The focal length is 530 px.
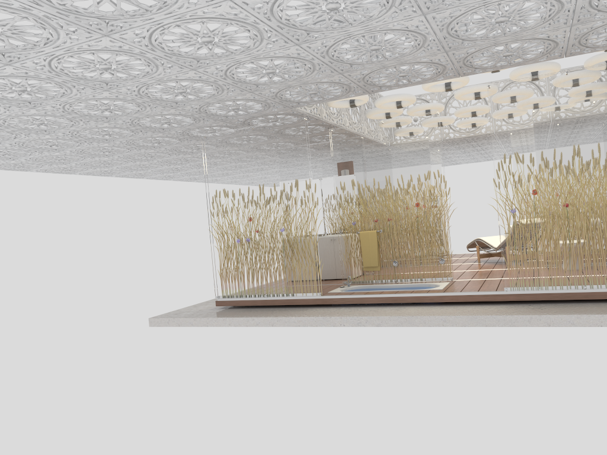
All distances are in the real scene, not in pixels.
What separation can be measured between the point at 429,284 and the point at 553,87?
127 inches

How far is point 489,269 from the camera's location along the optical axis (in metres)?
9.15

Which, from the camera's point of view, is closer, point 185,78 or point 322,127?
point 185,78

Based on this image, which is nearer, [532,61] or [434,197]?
[532,61]

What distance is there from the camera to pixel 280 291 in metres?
7.87

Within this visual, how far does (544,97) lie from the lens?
632cm

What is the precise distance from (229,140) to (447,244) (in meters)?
3.72

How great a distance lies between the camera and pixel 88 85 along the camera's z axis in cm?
579

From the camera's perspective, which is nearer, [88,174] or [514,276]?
[514,276]

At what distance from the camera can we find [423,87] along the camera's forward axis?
818 cm

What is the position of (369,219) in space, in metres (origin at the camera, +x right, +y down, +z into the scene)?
(1.07, -0.13, 8.57)

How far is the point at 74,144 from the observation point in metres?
9.17

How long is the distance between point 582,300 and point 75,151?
28.8ft

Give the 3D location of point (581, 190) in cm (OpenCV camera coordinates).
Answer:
(328, -44, 621)

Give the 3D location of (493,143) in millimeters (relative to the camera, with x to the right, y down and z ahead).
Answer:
(2376, -1049, 6575)

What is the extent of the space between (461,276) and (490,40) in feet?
13.4

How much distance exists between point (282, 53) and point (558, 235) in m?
3.90

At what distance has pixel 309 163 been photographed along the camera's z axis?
7672mm

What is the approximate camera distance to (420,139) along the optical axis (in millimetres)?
8173

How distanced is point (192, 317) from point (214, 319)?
39 cm

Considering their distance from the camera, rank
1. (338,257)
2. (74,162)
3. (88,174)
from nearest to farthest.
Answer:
(338,257) → (74,162) → (88,174)

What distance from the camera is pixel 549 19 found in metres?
4.97

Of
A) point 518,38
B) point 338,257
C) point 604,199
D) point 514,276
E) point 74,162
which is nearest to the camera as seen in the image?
point 518,38
